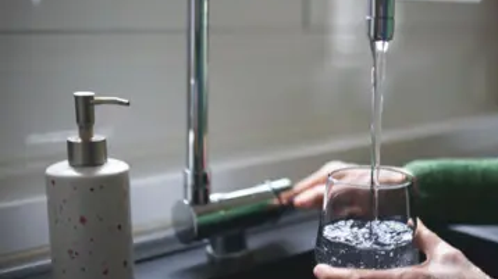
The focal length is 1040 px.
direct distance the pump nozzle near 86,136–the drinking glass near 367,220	261 mm
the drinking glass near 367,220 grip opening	83 mm
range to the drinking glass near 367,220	933 mm
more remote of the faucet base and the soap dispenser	the faucet base
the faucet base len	42 mm
